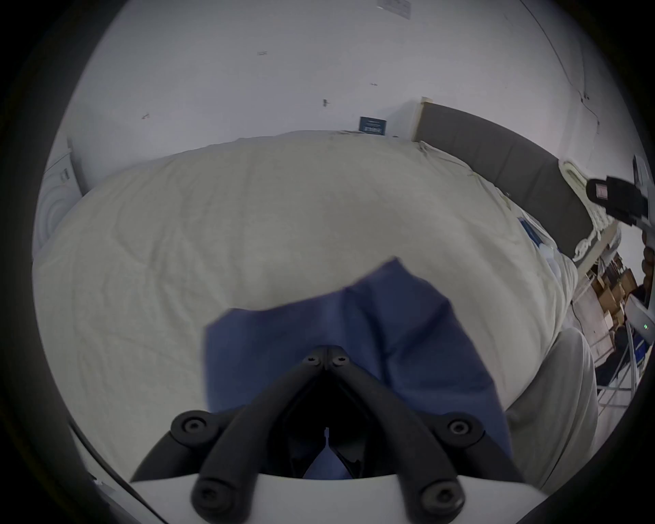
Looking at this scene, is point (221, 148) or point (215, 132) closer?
point (221, 148)

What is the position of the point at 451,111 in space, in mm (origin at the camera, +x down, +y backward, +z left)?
(-776, -656, -632)

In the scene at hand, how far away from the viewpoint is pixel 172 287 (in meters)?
0.194

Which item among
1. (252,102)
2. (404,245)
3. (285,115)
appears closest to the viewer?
(404,245)

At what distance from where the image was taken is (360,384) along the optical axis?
0.069 meters

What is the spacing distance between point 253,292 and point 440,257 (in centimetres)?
28.4

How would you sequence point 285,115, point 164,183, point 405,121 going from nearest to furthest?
point 164,183, point 285,115, point 405,121

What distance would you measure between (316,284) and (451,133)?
3.434ft

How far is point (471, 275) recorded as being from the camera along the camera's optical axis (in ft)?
0.868

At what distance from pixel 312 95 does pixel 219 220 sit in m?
0.933

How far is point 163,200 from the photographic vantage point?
1.060 ft

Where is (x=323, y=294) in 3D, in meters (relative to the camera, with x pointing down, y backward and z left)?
(0.036, -0.218, 0.005)

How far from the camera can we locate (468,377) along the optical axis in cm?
14.1

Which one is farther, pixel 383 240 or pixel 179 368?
pixel 383 240

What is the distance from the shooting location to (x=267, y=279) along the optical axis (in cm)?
22.2

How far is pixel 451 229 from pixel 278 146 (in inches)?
24.24

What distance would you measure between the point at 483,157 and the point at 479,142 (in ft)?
0.255

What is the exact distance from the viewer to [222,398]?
12.0cm

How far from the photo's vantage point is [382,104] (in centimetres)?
86.4

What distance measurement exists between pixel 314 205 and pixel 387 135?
1058 millimetres

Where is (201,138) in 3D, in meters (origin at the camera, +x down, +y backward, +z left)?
(-0.649, -0.728, 0.662)

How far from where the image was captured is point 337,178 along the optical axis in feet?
1.393

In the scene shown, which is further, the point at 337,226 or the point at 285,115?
the point at 285,115
